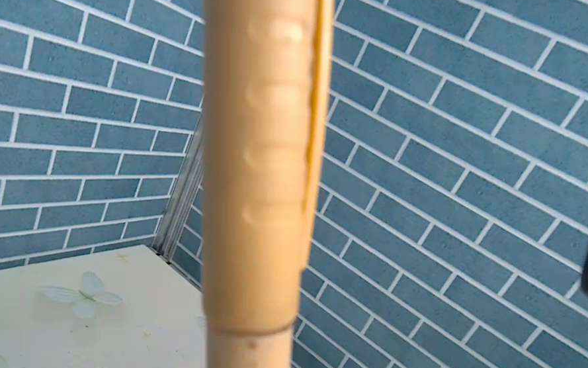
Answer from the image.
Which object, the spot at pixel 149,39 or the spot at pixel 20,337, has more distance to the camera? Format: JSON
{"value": "spot at pixel 149,39"}
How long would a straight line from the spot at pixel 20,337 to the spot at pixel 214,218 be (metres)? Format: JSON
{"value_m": 0.55}
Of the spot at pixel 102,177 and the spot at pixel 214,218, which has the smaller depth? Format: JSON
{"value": "spot at pixel 214,218"}
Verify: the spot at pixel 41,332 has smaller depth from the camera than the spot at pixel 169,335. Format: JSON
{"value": true}
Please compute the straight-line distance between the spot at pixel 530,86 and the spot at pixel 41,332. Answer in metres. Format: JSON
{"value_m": 0.68}
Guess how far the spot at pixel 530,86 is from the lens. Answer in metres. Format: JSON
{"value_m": 0.64}
